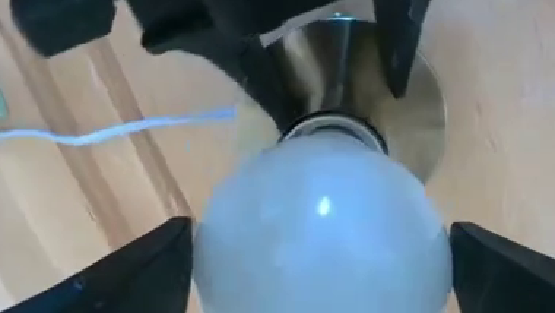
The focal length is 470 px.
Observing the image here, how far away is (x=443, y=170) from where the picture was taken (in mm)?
231

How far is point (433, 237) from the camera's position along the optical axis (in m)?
0.098

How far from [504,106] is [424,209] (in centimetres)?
14.3

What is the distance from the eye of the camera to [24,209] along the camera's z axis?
27.9 centimetres

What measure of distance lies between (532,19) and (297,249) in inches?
6.86

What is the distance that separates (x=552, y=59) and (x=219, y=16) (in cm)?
17.3

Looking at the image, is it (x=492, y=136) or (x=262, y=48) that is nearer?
(x=262, y=48)

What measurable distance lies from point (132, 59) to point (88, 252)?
12.0cm

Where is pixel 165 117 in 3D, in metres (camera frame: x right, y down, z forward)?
(-0.059, -0.020, 0.248)

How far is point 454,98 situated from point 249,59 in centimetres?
10.4

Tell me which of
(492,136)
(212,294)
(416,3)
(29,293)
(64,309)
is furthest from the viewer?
(29,293)

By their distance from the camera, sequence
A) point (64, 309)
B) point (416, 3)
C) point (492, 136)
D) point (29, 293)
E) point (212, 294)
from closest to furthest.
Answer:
1. point (64, 309)
2. point (212, 294)
3. point (416, 3)
4. point (492, 136)
5. point (29, 293)

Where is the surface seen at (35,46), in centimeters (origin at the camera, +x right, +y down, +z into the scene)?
(-7.6, -3.5, 14.6)

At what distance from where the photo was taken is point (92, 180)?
0.266 metres

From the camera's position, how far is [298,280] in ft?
0.297

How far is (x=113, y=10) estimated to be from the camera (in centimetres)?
14.3

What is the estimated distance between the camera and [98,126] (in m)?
0.256

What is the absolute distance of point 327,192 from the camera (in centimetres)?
9.4

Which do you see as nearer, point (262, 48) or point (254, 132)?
point (262, 48)

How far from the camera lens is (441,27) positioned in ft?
0.701

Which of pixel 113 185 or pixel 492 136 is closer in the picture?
pixel 492 136

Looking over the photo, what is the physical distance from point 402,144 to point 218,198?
144mm

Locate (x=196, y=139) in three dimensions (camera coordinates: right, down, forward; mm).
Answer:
(-43, -9, 249)
